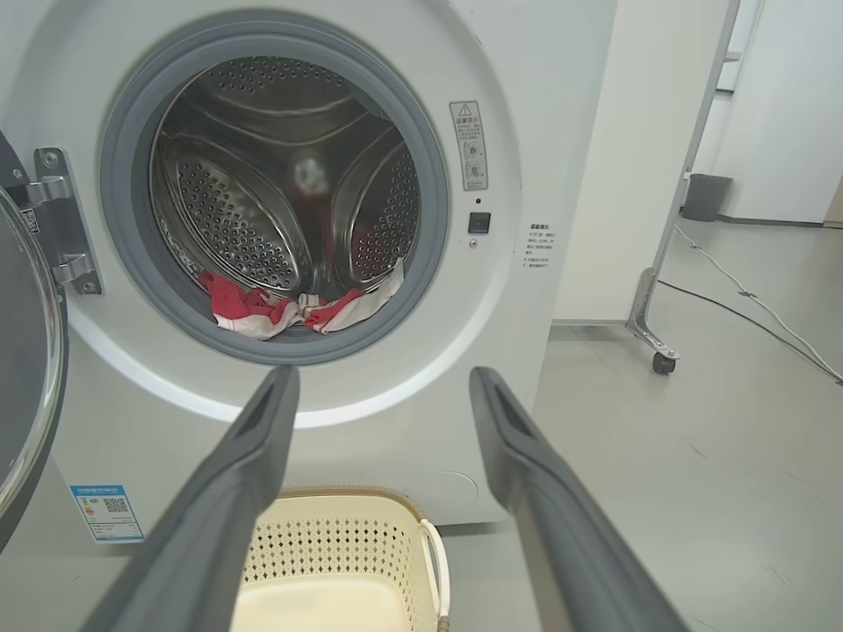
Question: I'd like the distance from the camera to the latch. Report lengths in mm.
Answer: Roughly 381 mm.

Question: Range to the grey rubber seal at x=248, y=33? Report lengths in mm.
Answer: 359 mm from the camera.

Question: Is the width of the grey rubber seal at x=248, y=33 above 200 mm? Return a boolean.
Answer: true

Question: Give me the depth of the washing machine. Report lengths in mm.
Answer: I'd estimate 391 mm.

